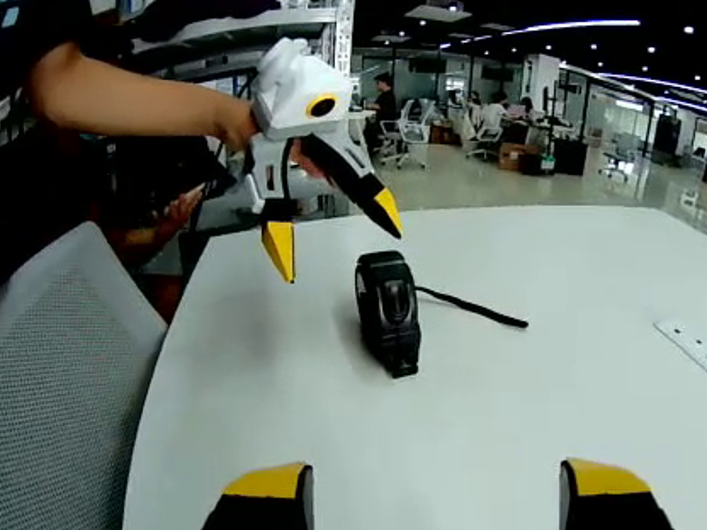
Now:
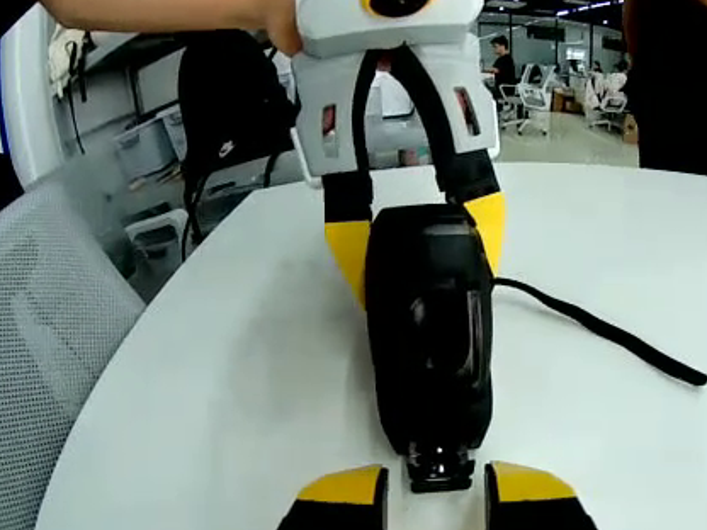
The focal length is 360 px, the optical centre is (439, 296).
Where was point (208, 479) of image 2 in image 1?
[278, 401]
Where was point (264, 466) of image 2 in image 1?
[310, 386]
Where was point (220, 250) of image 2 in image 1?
[211, 283]
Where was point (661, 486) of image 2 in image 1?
[506, 368]
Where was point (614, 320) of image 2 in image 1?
[474, 300]
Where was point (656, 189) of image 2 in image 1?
[508, 222]
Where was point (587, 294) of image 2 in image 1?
[459, 288]
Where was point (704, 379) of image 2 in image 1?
[526, 324]
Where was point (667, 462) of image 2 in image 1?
[507, 359]
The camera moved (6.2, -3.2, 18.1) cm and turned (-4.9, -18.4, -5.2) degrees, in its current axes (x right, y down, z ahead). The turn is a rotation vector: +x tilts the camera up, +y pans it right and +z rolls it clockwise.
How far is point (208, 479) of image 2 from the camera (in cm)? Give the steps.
In image 1: (278, 401)
Lens distortion: too large to triangulate
Depth ≈ 12.8 cm
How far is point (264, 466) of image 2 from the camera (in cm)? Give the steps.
In image 1: (310, 386)
Lens distortion: too large to triangulate
Depth ≈ 13.8 cm
